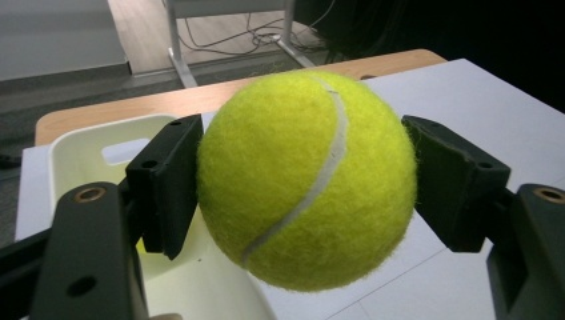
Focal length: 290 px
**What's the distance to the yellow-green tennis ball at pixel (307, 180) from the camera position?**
Roughly 7.0 centimetres from the viewpoint.

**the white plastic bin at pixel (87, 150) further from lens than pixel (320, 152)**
yes

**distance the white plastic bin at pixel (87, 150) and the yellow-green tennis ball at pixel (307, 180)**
I'd say 24.5 centimetres.

